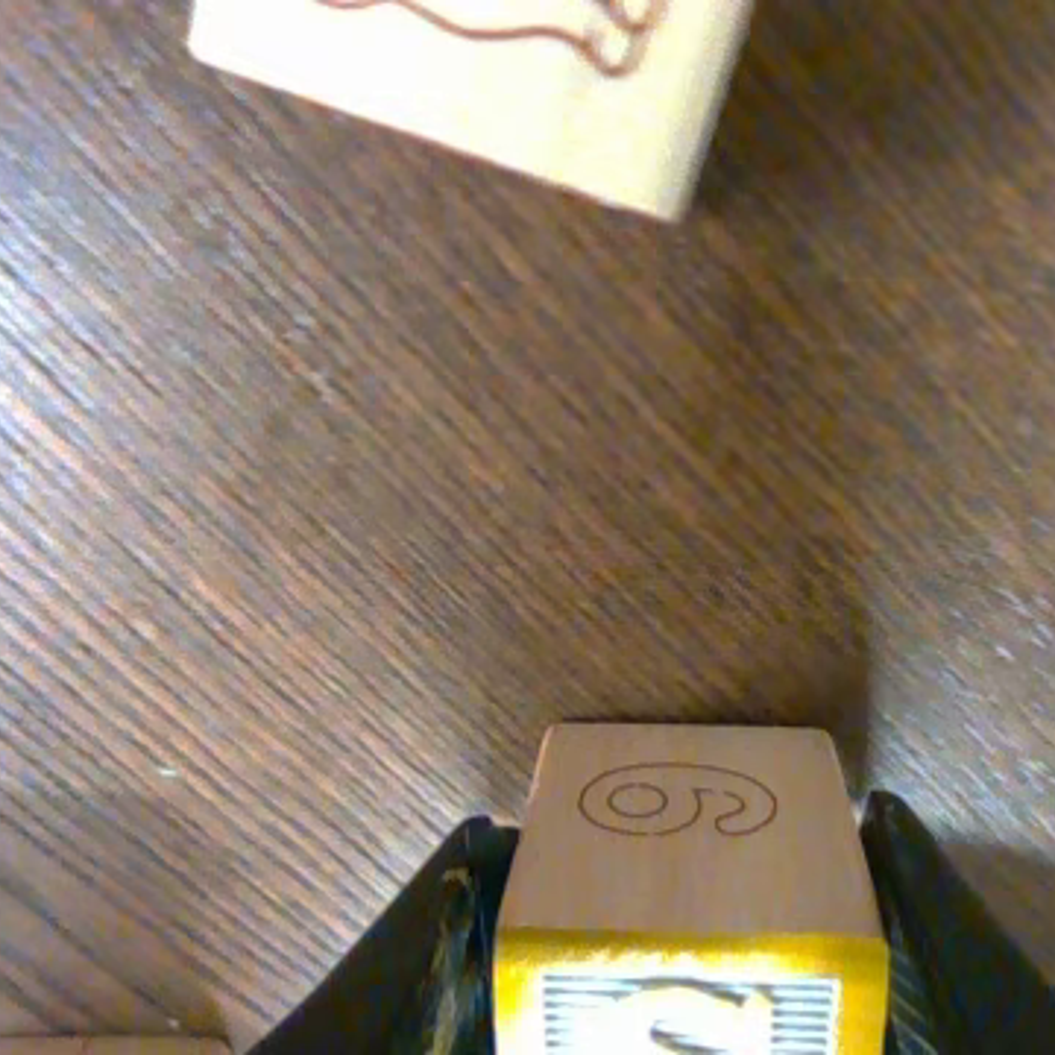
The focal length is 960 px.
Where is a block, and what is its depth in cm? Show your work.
Location: (693, 939)
Edges: (508, 889), (871, 889)
Size in pixels = 871 - 508 = 363 px
Actual size ~ 2.9 cm
Distance = focal length * actual size / size in pixels = 960 * 2.9 / 363 = 7.7 cm
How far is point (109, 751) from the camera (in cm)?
10.3
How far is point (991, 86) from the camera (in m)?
0.083
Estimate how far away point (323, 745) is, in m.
0.102
